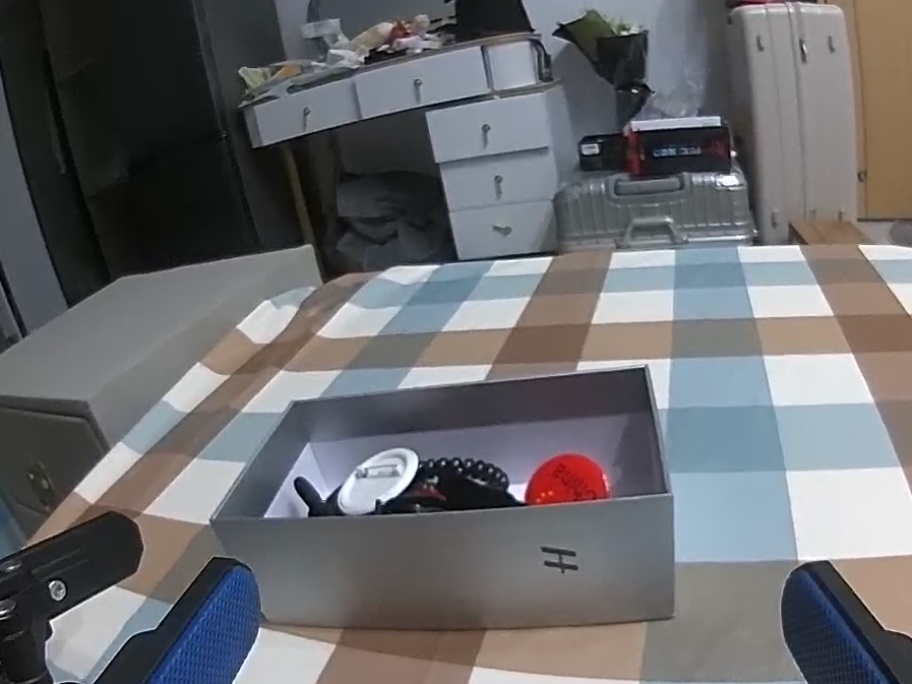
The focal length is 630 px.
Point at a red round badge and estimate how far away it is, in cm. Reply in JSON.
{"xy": [566, 481], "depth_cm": 28.5}
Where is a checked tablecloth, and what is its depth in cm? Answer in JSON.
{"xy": [813, 389], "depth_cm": 35.4}
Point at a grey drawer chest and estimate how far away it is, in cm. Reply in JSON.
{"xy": [122, 369], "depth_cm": 46.2}
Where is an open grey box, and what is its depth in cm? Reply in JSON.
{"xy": [468, 572], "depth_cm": 22.5}
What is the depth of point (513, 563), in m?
0.221
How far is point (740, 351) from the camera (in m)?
0.411
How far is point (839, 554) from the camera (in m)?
0.240
